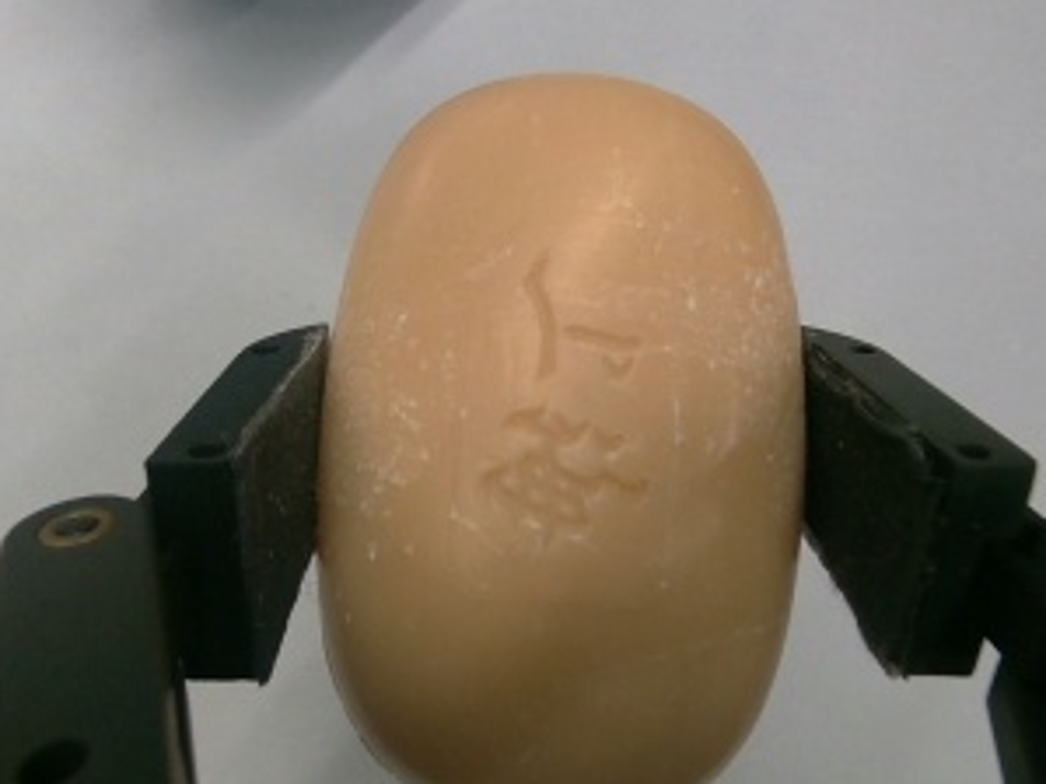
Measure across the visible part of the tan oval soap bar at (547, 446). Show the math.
Real span ≈ 5.4 cm
Edges: (323, 446), (802, 446)
Span in pixels = 802 - 323 = 479 px
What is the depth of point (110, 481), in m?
0.17
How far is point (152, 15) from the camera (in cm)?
20.4
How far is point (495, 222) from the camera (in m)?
0.08
